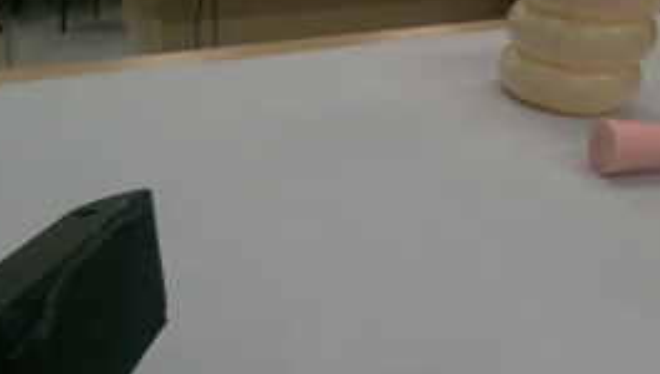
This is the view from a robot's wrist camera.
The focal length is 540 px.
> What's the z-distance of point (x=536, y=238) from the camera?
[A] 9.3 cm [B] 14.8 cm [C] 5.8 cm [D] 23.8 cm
[D]
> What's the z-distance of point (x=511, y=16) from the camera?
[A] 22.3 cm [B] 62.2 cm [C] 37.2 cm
[C]
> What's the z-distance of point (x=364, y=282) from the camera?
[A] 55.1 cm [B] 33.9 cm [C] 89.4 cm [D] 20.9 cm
[D]
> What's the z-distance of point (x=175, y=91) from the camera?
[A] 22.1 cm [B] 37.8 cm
[B]
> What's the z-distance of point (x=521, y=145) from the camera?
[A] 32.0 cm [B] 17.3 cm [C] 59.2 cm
[A]
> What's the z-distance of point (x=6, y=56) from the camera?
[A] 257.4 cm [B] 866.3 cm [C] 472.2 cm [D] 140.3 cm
[A]
